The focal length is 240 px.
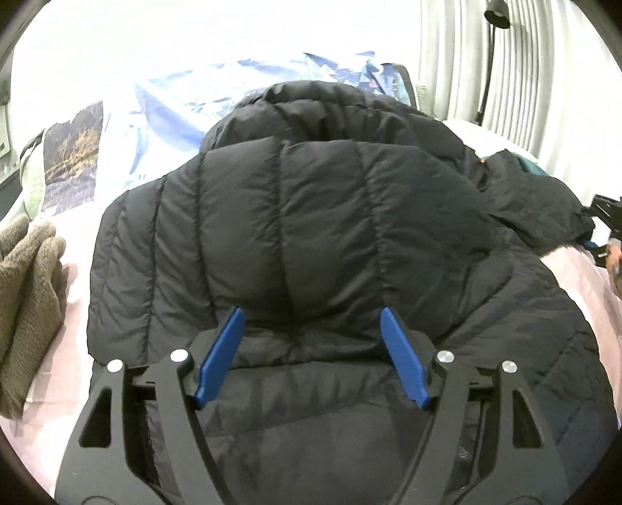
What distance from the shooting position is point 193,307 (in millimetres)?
154

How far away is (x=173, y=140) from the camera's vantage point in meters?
0.739

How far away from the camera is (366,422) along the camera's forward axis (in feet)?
0.370

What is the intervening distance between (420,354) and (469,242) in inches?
5.89

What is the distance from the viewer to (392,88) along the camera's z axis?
91.6cm

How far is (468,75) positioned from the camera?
801 mm

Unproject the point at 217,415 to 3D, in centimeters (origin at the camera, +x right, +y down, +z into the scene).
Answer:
(-5.8, 10.4, 11.2)

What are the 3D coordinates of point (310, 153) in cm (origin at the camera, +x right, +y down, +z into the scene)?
(-0.1, -6.3, 15.1)

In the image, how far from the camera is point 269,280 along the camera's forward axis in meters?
0.146

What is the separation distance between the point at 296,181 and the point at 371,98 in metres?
0.124

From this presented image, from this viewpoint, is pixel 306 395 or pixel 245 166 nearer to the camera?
pixel 306 395

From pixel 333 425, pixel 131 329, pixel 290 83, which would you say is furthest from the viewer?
pixel 290 83

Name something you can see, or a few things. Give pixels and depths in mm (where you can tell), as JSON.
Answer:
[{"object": "floor lamp", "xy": [492, 51]}, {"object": "black puffer jacket", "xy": [319, 218], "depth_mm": 146}, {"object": "blue tree-print sheet", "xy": [175, 117], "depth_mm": 715}, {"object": "brown knitted garment", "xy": [27, 303]}, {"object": "pink bed cover", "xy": [70, 323]}]

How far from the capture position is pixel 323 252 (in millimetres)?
144

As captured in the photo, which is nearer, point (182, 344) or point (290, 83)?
point (182, 344)

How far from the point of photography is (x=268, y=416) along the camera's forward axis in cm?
11.5

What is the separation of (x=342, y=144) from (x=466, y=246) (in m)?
0.134

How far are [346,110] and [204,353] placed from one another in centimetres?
19.7
